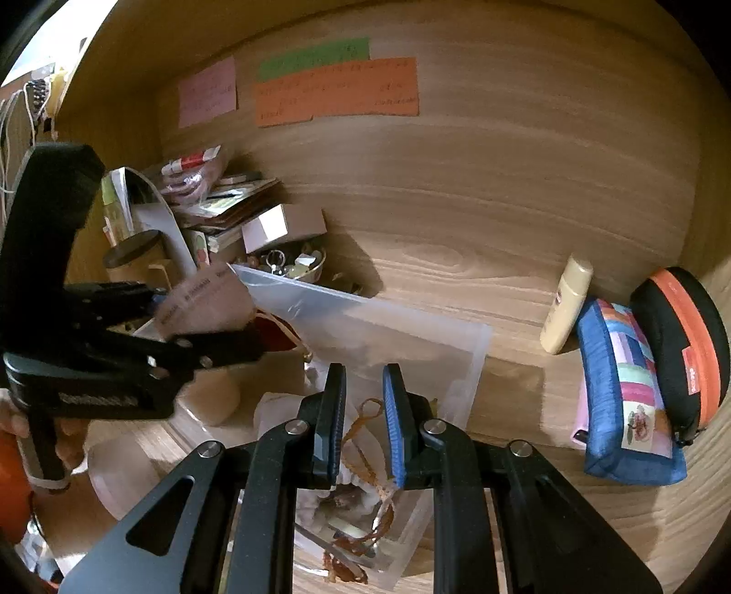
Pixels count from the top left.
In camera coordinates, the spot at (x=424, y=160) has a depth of 25 centimeters.
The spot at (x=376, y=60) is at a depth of 20 centimeters.
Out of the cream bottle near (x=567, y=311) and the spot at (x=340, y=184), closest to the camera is the cream bottle near (x=567, y=311).
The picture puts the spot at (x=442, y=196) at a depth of 26 centimeters.
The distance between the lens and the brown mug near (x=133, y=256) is 25 centimeters.
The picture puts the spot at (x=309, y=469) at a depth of 6 centimeters.
